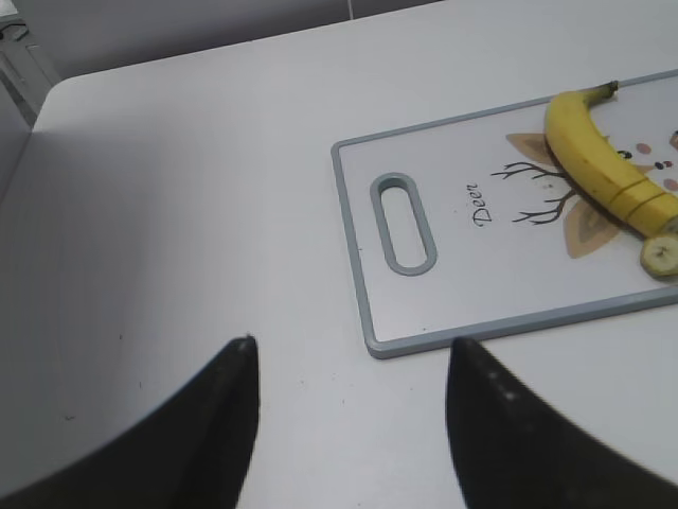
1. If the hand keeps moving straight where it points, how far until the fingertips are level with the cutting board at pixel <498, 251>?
Approximately 25.6 centimeters.
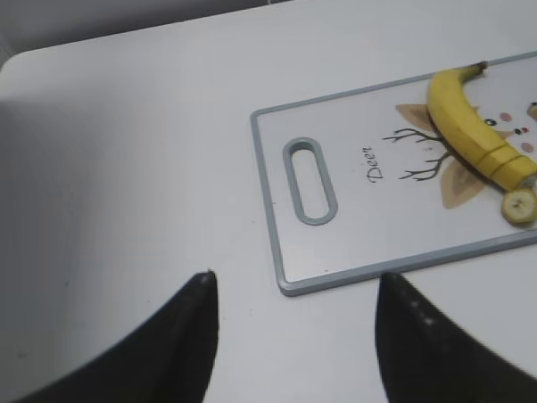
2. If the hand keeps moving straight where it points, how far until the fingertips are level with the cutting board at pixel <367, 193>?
Approximately 27.2 centimeters.
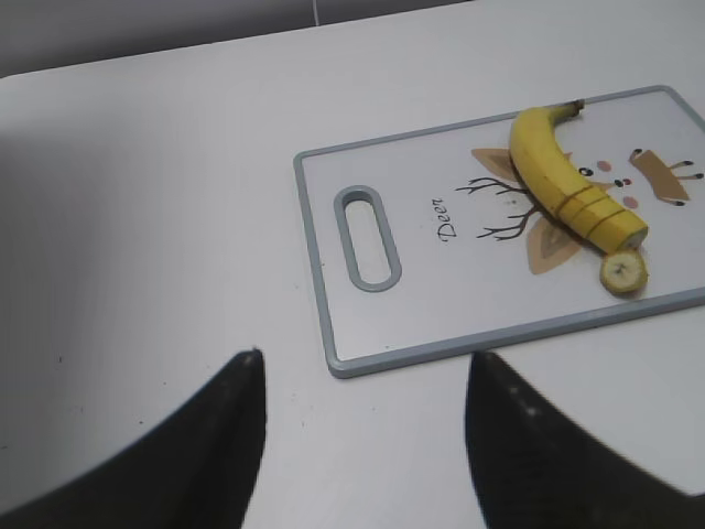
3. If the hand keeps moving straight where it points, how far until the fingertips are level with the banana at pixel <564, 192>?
Approximately 28.2 centimeters.
